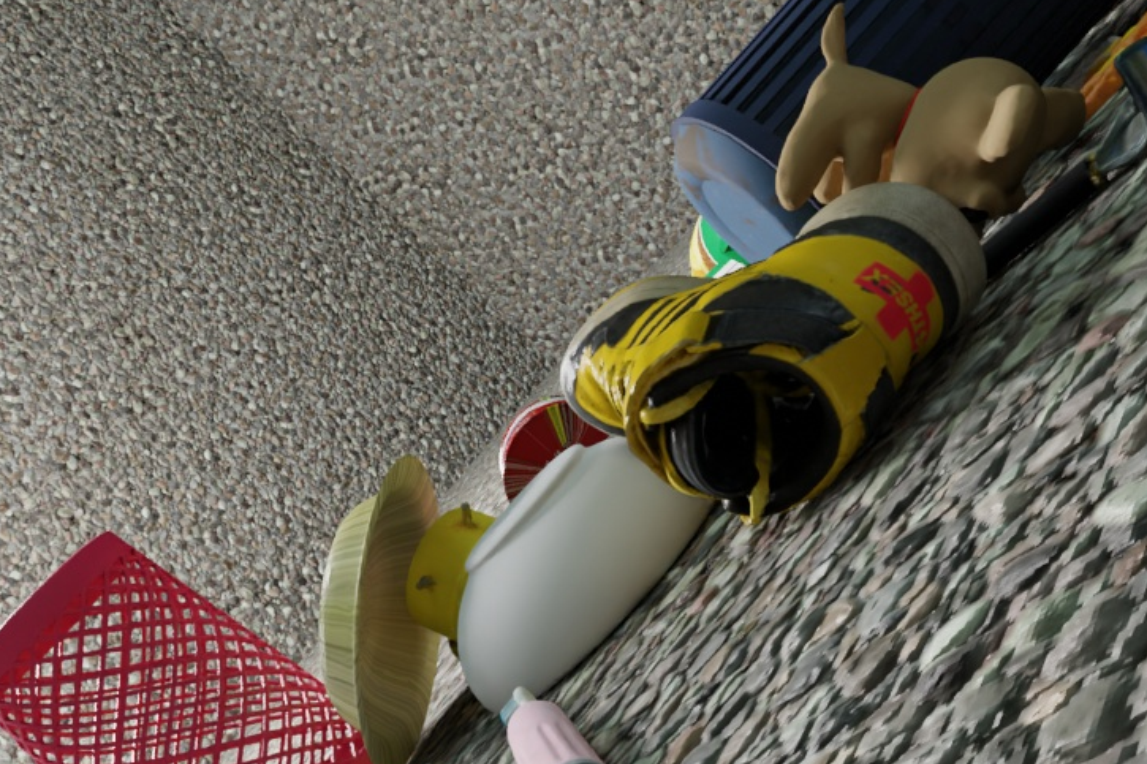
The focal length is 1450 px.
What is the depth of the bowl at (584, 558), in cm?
74.3
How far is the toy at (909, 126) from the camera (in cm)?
61.8
